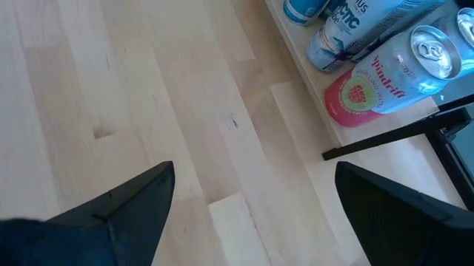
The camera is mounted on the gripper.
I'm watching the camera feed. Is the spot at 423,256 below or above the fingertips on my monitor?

Below.

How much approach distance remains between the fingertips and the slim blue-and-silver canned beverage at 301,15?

26.9 cm.

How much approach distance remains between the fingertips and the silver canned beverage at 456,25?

15.5 cm.

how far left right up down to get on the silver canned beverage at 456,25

Right by 19.9 cm, up by 7.3 cm.

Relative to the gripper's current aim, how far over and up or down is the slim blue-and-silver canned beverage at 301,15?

Right by 7.8 cm, up by 9.4 cm.

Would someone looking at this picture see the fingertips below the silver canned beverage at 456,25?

Yes.

